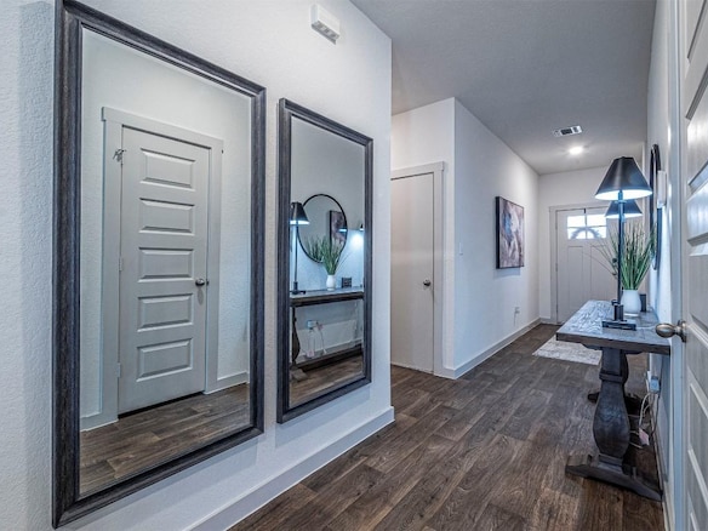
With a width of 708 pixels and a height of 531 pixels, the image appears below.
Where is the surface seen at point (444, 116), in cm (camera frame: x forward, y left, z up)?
(340, -86, 141)

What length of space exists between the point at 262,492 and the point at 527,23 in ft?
10.0

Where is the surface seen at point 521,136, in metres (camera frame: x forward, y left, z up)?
(4.32, -2.05, 1.57)

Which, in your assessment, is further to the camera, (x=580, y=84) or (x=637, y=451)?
(x=580, y=84)

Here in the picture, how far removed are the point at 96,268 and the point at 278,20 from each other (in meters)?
1.36

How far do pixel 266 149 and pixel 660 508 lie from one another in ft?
7.91

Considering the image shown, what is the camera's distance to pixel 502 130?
13.6ft

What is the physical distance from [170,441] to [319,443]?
2.71 feet

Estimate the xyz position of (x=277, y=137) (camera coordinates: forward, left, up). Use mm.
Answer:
(1696, 356, 597)

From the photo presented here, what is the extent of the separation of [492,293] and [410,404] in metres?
2.04

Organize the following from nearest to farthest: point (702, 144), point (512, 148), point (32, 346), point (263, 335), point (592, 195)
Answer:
point (702, 144)
point (32, 346)
point (263, 335)
point (512, 148)
point (592, 195)

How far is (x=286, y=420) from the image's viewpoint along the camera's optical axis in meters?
1.71

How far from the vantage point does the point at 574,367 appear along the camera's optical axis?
3.59 meters

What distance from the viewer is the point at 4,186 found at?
991 millimetres

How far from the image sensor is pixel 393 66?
2832 millimetres

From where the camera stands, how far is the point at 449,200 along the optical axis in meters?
3.38

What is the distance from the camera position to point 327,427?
1.99 meters

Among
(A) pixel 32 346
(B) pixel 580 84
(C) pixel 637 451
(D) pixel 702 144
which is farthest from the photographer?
(B) pixel 580 84

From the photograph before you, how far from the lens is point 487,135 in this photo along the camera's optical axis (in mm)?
4108

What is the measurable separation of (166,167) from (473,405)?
2.56m

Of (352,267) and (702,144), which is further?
(352,267)

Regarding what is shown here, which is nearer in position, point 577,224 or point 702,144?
point 702,144

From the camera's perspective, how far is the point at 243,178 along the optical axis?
1.55 meters
